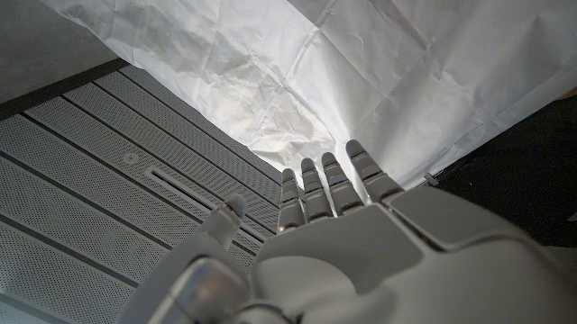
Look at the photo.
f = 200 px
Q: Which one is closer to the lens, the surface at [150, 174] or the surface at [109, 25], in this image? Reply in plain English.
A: In this photo, of the surface at [150, 174] and the surface at [109, 25], the one closer to the camera is the surface at [109, 25].
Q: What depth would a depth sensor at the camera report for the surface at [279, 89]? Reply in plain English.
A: Measured from the camera, the surface at [279, 89] is 24.0 inches away.
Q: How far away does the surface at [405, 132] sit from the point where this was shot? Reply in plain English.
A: Measured from the camera, the surface at [405, 132] is 22.4 inches away.
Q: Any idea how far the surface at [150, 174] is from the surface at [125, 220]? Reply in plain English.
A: The surface at [150, 174] and the surface at [125, 220] sit about 11.2 inches from each other.
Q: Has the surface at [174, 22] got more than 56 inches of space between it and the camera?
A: No.
